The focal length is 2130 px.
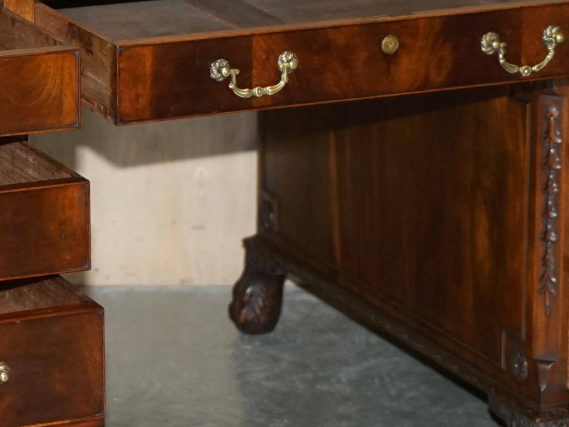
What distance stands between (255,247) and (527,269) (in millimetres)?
801

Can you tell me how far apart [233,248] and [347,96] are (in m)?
1.38

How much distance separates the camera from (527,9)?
261cm

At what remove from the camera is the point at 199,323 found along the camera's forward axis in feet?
12.2

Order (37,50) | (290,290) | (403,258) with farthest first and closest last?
(290,290)
(403,258)
(37,50)

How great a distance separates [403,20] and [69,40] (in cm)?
40

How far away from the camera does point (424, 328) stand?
10.7 feet

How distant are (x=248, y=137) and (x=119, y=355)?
52cm

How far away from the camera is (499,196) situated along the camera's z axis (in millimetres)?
3009

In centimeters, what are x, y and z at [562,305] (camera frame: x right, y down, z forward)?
(38, 13, 296)

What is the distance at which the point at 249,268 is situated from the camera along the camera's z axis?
368 cm

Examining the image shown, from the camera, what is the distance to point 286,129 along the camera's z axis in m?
3.56

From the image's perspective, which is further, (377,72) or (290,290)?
(290,290)

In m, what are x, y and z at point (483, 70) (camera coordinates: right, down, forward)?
(0.24, -0.17, 2.60)

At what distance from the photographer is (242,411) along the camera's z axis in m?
3.34

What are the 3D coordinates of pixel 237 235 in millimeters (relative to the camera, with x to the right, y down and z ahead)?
(-85, 40, 3882)

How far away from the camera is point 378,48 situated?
8.29 ft

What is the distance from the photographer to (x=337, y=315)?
3.78 meters

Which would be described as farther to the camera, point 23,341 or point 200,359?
point 200,359

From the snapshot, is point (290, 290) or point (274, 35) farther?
point (290, 290)

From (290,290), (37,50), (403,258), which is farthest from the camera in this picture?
(290,290)

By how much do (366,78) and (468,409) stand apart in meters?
0.97

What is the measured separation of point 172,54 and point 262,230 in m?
1.31
